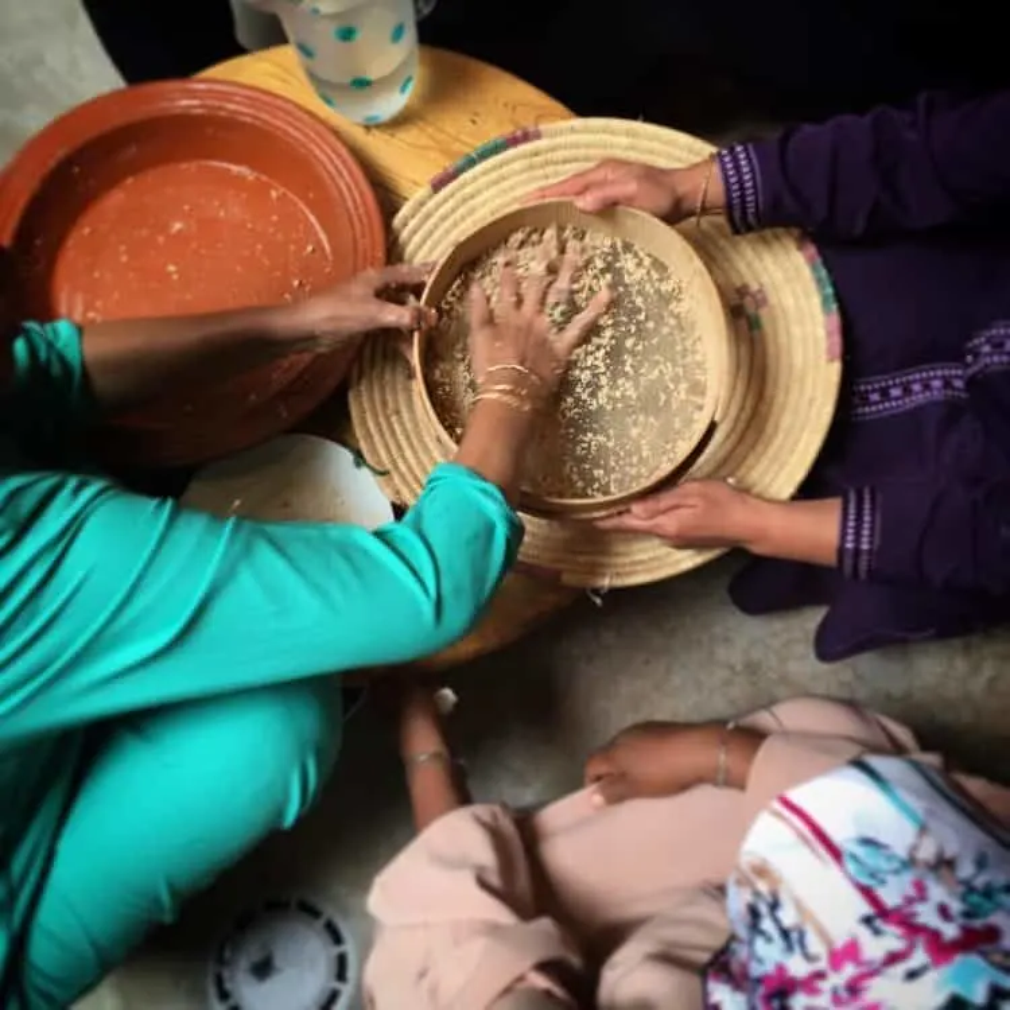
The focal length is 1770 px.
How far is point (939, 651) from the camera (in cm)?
213.1
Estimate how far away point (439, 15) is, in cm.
202.8
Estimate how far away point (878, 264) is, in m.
1.828
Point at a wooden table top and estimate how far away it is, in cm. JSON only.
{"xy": [399, 175], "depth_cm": 185.4}
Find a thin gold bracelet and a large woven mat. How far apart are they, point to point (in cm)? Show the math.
Thin gold bracelet: at (704, 191), depth: about 176.9 cm
Large woven mat: at (758, 366), depth: about 178.8 cm
Difference in the image plane: about 18.2 cm
Depth difference = 178.8 - 176.9 = 1.9 cm
Straight-line distance = sqrt(difference in the image plane^2 + depth difference^2) = sqrt(18.2^2 + 1.9^2) = 18.3 cm
